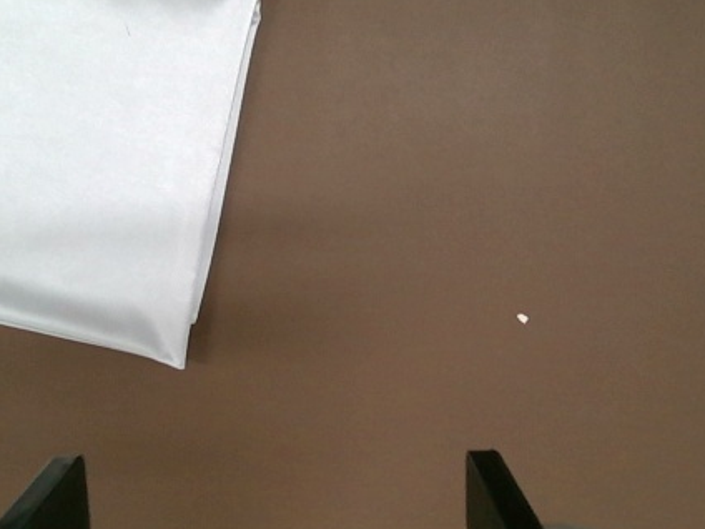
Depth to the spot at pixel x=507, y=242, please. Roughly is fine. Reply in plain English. Around 60 centimetres.
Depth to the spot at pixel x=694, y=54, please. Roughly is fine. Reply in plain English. 57 centimetres.
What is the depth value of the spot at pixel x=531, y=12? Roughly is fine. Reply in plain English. I'd estimate 56 centimetres.
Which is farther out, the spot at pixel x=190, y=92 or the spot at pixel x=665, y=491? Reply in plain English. The spot at pixel x=665, y=491, by depth.
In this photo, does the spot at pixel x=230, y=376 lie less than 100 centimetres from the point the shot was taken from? Yes
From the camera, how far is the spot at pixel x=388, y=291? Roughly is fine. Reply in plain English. Maybe 60 centimetres.
